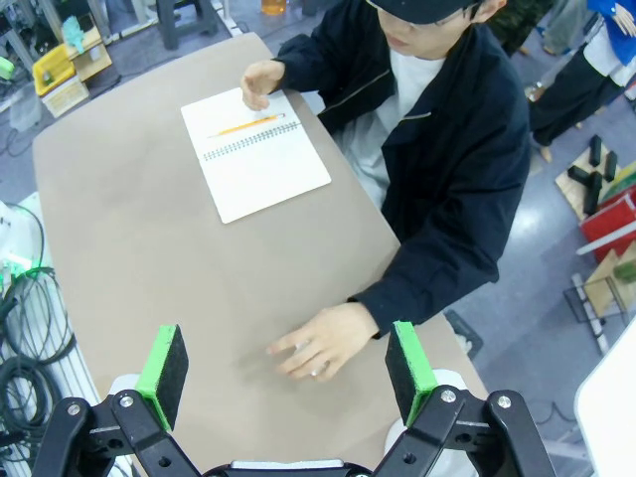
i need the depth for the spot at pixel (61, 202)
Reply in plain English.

The spot at pixel (61, 202) sits about 60 cm away.

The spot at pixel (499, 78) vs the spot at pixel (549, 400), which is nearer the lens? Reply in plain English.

I'd say the spot at pixel (499, 78).

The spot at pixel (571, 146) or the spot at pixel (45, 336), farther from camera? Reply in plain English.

That's the spot at pixel (571, 146).

